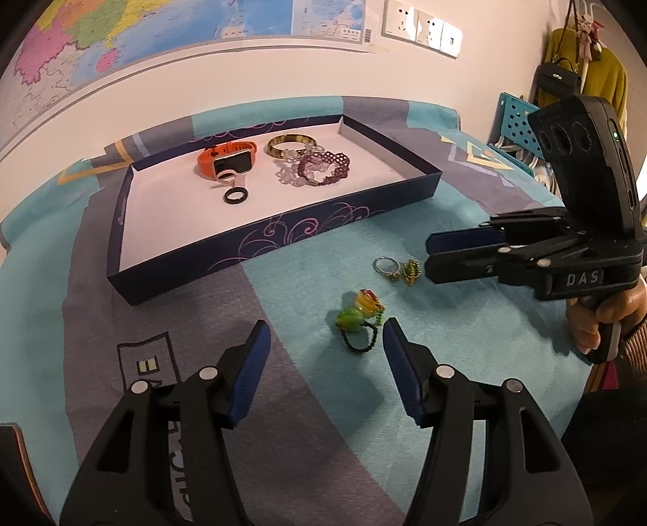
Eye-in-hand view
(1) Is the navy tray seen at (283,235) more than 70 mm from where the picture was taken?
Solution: Yes
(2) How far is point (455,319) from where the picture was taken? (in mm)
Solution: Its depth is about 148 mm.
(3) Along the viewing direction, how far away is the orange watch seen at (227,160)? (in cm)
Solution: 22.0 cm, roughly.
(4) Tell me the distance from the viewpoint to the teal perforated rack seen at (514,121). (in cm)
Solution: 57.2 cm from the camera.
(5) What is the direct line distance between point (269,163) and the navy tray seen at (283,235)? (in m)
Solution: 0.133 m or so.
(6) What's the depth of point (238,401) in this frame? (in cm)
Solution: 7.0 cm or so.
